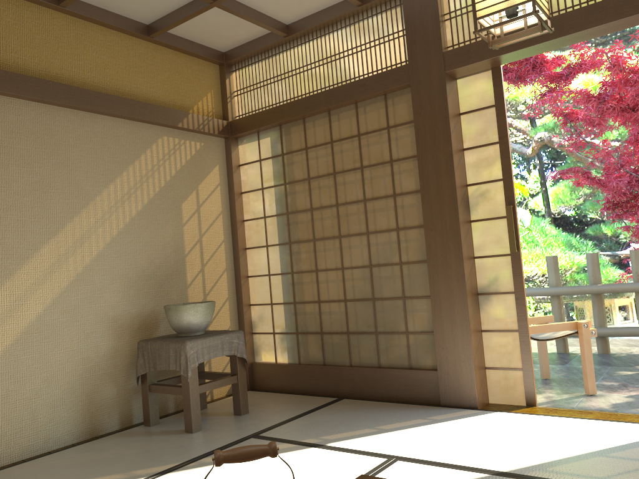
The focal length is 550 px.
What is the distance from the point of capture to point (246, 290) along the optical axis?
16.0 ft

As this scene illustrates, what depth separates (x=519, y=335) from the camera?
3.60m

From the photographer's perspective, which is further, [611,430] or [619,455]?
[611,430]

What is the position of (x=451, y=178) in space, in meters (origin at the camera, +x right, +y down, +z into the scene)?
(0.88, -0.40, 3.67)

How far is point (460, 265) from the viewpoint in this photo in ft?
11.9

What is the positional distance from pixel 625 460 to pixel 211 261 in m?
3.27

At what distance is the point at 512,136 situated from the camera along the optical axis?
932 cm

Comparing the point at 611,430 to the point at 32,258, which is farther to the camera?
the point at 32,258

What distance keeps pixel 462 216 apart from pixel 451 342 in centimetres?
84

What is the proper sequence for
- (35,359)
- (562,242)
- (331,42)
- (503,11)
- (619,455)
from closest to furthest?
(503,11) < (619,455) < (35,359) < (331,42) < (562,242)

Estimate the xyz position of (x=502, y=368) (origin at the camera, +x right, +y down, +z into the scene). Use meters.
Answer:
(1.21, 0.86, 3.67)

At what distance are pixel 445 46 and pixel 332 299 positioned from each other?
2031mm

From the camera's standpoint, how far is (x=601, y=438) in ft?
9.23

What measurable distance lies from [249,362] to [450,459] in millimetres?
2459

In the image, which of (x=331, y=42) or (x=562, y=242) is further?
(x=562, y=242)

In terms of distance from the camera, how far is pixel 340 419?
3586 mm

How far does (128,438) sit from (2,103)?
225 cm

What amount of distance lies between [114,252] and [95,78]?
4.11ft

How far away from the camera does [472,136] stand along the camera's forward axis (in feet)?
12.4

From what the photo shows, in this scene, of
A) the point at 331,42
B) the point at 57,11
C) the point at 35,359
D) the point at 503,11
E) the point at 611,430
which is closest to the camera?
the point at 503,11

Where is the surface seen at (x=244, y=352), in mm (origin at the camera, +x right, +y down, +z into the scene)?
(-529, 804, 3927)

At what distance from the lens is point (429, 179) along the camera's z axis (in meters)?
3.77

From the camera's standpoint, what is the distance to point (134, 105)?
4135 millimetres
